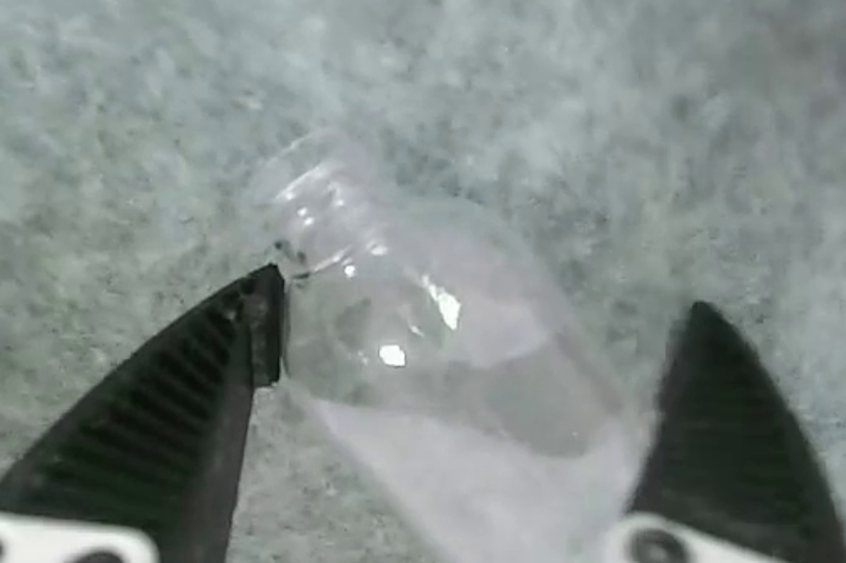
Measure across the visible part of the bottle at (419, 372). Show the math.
Real size: about 5.3 cm
Edges: (340, 447), (537, 263)
Size in the image = sqrt((537 - 340)^2 + (447 - 263)^2) = 270 px
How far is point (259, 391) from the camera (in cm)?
14.1
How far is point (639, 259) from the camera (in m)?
0.13
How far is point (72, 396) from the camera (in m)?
0.15
